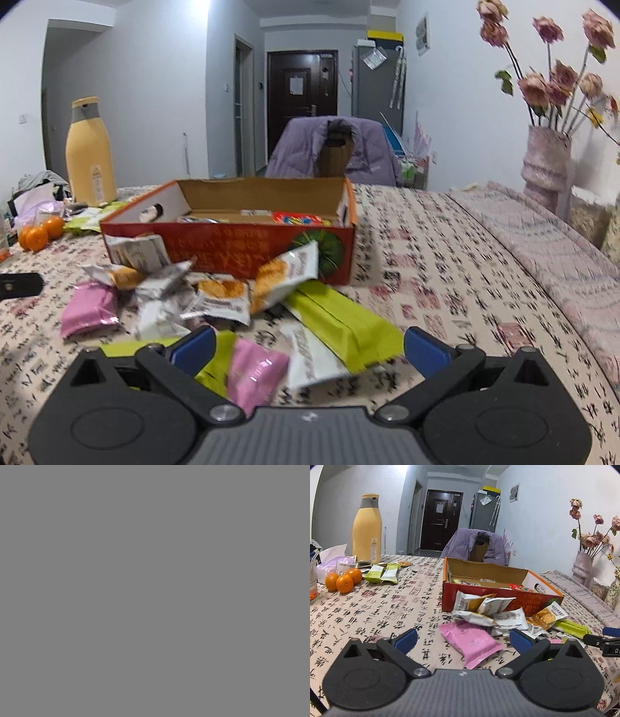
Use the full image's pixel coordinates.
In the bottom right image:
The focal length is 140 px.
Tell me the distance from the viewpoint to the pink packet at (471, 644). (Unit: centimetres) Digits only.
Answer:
21.2
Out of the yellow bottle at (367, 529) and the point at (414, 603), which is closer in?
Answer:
point at (414, 603)
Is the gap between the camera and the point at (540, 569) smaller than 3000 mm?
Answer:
yes
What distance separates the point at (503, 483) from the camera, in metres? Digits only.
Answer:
2.472
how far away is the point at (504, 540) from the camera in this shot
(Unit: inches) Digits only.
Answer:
94.3
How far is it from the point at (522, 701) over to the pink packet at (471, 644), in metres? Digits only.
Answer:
0.177
